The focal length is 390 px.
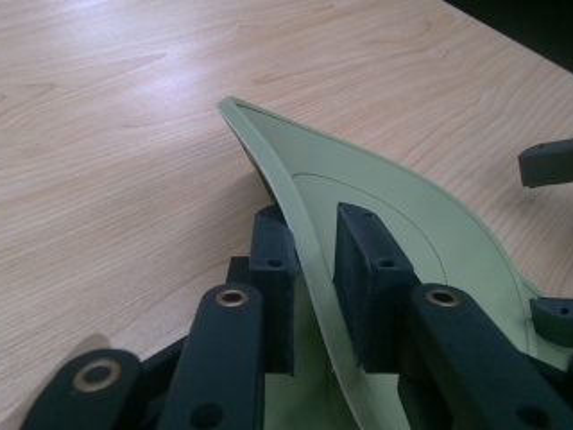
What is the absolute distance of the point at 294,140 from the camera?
181mm

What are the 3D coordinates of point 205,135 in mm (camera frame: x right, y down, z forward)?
(-46, -45, 216)

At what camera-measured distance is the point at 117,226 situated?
17.0cm

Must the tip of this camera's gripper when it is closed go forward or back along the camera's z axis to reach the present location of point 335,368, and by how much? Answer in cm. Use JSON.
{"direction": "back", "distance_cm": 2.4}

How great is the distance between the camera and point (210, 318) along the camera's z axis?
0.066 m

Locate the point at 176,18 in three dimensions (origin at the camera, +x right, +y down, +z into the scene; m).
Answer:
(-0.081, -0.145, 0.283)

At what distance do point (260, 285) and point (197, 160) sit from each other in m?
0.139

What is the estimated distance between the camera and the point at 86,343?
13.8 centimetres

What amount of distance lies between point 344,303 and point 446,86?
0.260 meters

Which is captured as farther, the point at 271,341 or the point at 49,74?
the point at 49,74

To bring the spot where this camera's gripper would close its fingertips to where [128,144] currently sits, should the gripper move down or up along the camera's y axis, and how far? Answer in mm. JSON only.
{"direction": "up", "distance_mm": 45}

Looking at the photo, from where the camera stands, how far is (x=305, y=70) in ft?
0.906

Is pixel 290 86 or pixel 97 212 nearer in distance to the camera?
pixel 97 212

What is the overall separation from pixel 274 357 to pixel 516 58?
38.9cm

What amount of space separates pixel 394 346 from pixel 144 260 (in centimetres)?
11.6

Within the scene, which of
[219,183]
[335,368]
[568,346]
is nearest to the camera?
[335,368]

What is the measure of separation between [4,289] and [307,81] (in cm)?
21.2

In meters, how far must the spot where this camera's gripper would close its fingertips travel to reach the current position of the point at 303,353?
0.038

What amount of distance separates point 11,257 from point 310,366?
4.93 inches

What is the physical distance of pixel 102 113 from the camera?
209 millimetres

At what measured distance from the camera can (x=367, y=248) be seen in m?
0.086

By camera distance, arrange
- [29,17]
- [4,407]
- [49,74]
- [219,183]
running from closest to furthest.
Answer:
1. [4,407]
2. [219,183]
3. [49,74]
4. [29,17]

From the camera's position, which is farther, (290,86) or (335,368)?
(290,86)

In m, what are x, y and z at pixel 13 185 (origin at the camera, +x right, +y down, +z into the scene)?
(-0.124, -0.013, 0.171)

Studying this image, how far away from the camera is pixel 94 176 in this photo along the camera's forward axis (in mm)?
183

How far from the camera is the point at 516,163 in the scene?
0.260 meters

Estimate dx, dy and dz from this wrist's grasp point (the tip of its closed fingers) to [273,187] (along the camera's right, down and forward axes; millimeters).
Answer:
(-10, -16, 5)
